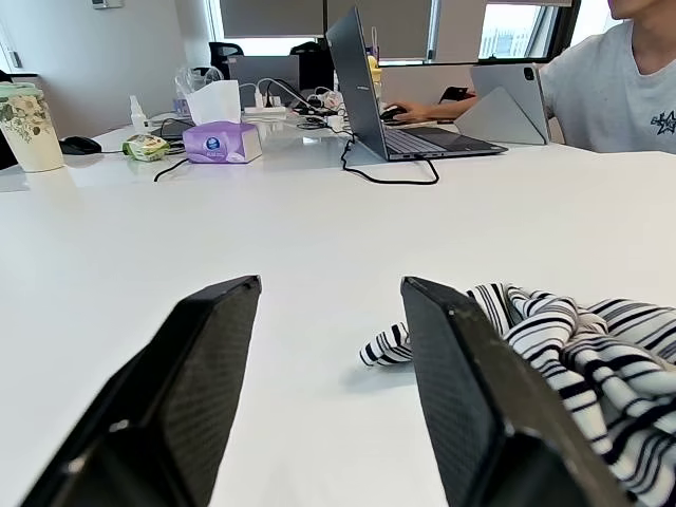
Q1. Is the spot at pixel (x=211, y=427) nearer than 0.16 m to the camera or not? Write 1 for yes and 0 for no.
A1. 1

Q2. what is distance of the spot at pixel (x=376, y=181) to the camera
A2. 0.495 m

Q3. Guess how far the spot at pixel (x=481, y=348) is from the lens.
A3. 0.060 m

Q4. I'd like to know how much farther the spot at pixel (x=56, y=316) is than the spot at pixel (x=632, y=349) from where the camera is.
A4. 0.103 m

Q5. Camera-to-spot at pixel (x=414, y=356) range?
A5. 0.090 m

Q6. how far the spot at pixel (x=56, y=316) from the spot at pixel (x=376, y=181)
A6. 0.409 m

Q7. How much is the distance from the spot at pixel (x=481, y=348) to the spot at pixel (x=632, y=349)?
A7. 0.117 m

